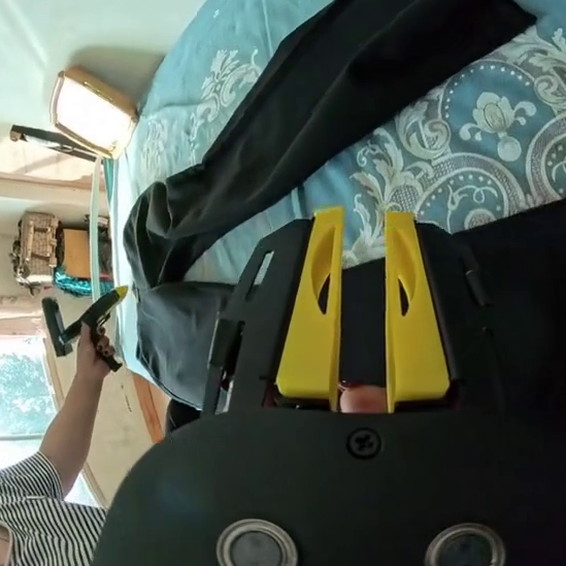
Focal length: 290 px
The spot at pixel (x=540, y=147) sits 14.0 cm from the camera.
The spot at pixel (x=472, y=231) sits 19.3 cm from the camera.
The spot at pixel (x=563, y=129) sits 12.2 cm from the camera.
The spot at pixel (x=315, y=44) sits 29.1 cm from the camera.
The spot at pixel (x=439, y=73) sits 18.1 cm from the camera.
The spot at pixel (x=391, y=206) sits 25.2 cm from the camera.
